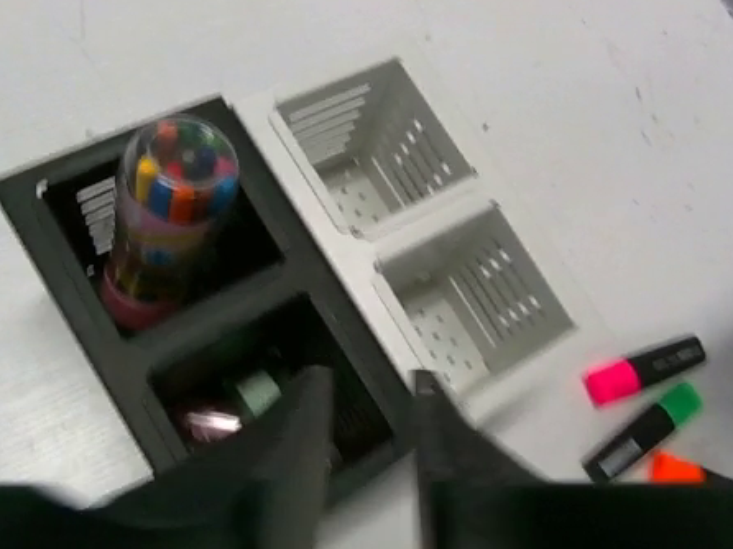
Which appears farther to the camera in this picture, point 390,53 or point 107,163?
point 390,53

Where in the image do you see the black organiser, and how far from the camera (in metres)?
[51,262], 0.262 metres

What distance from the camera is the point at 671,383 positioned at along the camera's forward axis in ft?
1.541

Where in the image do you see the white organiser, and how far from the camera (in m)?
(373,247), 0.302 m

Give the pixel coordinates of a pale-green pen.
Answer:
(260, 390)

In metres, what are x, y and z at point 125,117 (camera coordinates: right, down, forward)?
(-0.157, -0.102, 0.433)

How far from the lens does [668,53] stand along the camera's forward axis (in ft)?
1.909

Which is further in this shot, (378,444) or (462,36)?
(462,36)

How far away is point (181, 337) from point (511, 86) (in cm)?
36.7

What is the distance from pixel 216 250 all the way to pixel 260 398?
0.084 m

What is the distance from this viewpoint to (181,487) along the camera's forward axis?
79 millimetres

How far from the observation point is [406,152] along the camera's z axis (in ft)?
1.235

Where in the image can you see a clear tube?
(171, 212)

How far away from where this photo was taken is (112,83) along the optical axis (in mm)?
439

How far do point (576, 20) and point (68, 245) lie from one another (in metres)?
0.475

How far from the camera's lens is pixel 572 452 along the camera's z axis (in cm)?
43.2

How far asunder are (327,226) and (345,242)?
0.037 feet

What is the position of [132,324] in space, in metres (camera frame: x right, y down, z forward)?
(-0.119, 0.026, 0.332)

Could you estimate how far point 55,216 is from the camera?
10.88 inches

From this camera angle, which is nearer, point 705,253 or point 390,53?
point 390,53

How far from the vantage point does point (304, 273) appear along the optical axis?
0.943 ft
